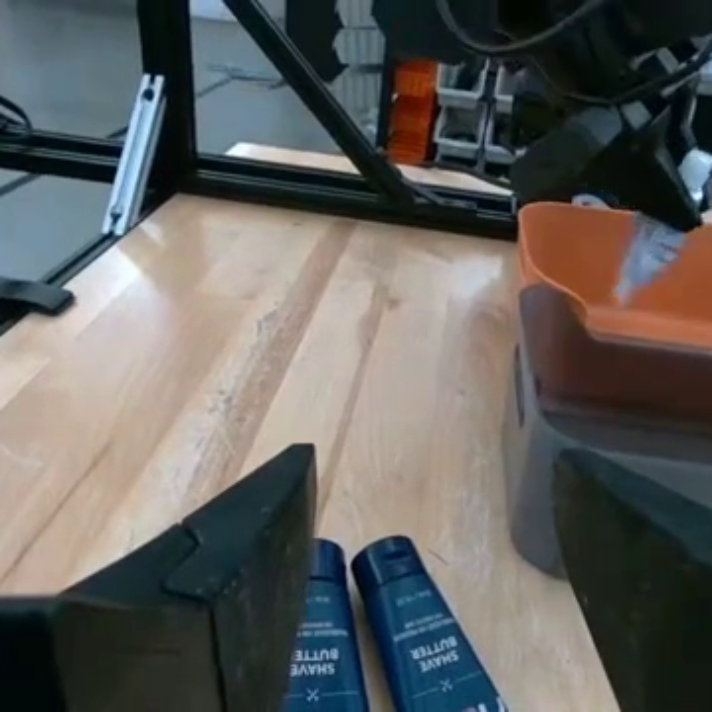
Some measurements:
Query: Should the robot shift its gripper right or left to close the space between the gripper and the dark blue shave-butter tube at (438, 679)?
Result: Right
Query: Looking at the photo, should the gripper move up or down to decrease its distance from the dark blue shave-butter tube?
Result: Down
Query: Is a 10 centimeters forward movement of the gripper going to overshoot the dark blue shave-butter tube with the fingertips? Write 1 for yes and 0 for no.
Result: 1
